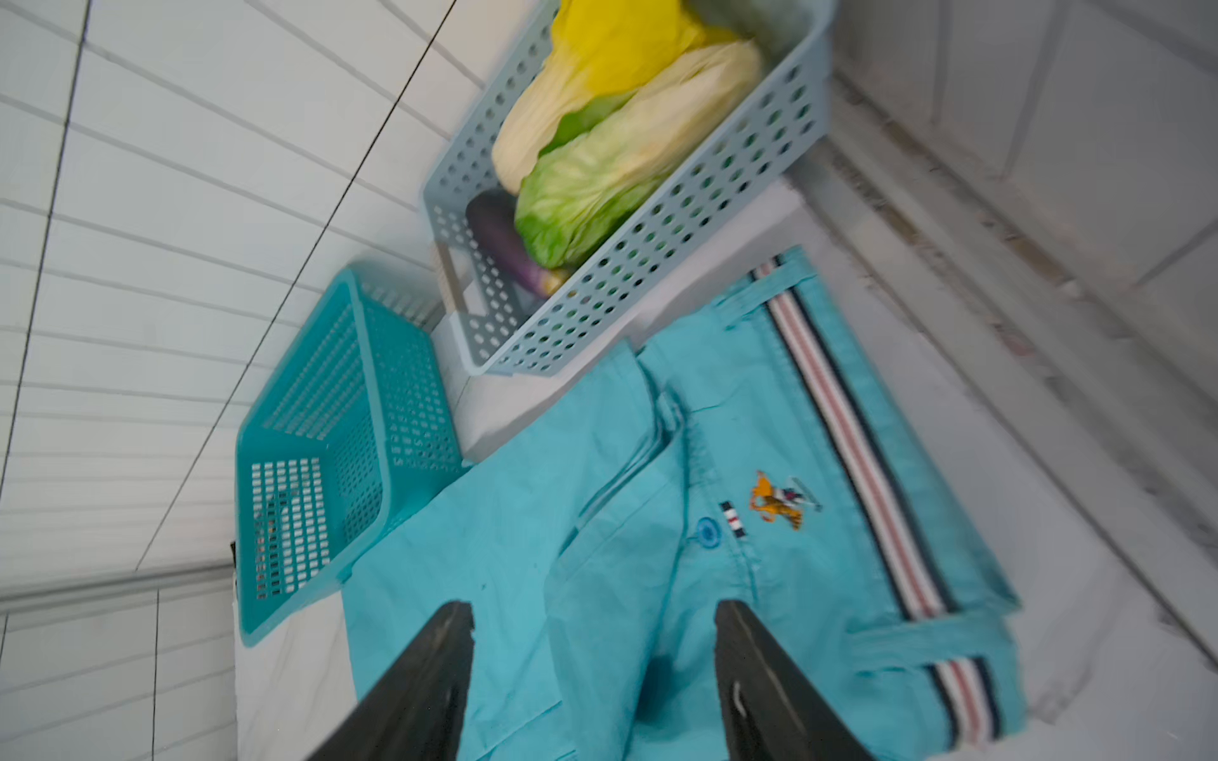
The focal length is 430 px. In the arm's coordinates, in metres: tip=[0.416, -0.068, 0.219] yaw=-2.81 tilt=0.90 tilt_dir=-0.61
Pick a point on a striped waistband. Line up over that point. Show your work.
Striped waistband: at (850, 448)
Spot straight below the gripper: (781, 546)
Error right in the image ≈ 0.036 m
Error up in the image ≈ 0.045 m
Image right, in the arm's axes = (cos(yaw), sin(yaw)) = (cos(-2.81), sin(-2.81)) = (-0.946, -0.326)
Image up, in the arm's axes = (-sin(yaw), cos(yaw)) = (0.326, -0.946)
Move = error right × image right + error up × image up = 0.036 × (-0.946, -0.326) + 0.045 × (0.326, -0.946) = (-0.019, -0.054) m
Goal = tip + move = (0.416, -0.068) + (-0.019, -0.054) = (0.397, -0.122) m
Length of the move = √((-0.019)² + (-0.054)²) = 0.057 m
Already lined up (within 0.02 m)? 0.057 ≥ 0.02, so no
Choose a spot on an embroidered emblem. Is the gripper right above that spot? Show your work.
Embroidered emblem: at (779, 499)
Spot straight below the gripper: (781, 546)
Error right in the image ≈ 0.001 m
Error up in the image ≈ 0.023 m
Image right, in the arm's axes = (cos(yaw), sin(yaw)) = (cos(-2.81), sin(-2.81)) = (-0.946, -0.326)
Image up, in the arm's axes = (-sin(yaw), cos(yaw)) = (0.326, -0.946)
Move = error right × image right + error up × image up = 0.001 × (-0.946, -0.326) + 0.023 × (0.326, -0.946) = (0.007, -0.022) m
Goal = tip + move = (0.416, -0.068) + (0.007, -0.022) = (0.423, -0.090) m
Length of the move = √(0.007² + (-0.022)²) = 0.023 m
Lined up (within 0.02 m)? 0.023 ≥ 0.02, so no
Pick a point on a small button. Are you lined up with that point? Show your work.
Small button: at (707, 530)
Spot straight below the gripper: (781, 546)
Error right in the image ≈ -0.043 m
Error up in the image ≈ 0.004 m
Image right, in the arm's axes = (cos(yaw), sin(yaw)) = (cos(-2.81), sin(-2.81)) = (-0.946, -0.326)
Image up, in the arm's axes = (-sin(yaw), cos(yaw)) = (0.326, -0.946)
Move = error right × image right + error up × image up = -0.043 × (-0.946, -0.326) + 0.004 × (0.326, -0.946) = (0.042, 0.010) m
Goal = tip + move = (0.416, -0.068) + (0.042, 0.010) = (0.458, -0.058) m
Length of the move = √(0.042² + 0.010²) = 0.043 m
Lined up (within 0.02 m)? 0.043 ≥ 0.02, so no
